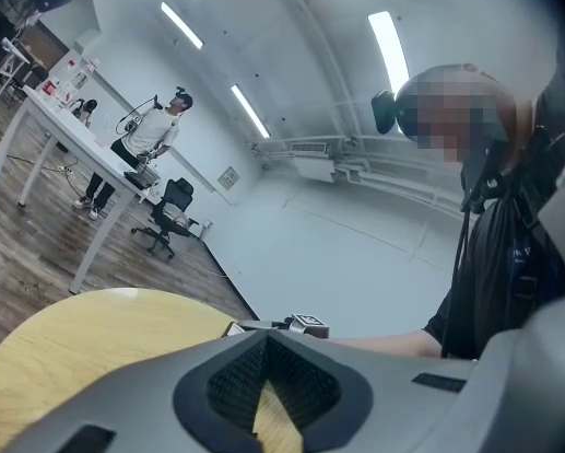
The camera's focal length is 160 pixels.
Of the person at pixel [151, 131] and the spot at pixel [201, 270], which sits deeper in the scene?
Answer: the spot at pixel [201, 270]
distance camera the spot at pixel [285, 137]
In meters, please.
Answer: ~4.117 meters
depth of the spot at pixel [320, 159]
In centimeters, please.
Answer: ~319.7 centimeters
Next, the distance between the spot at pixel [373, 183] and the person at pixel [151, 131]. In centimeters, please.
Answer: ~321.2 centimeters
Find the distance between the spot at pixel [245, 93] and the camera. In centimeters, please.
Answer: ~333.2 centimeters
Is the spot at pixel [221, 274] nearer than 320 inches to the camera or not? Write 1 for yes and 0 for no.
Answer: 1
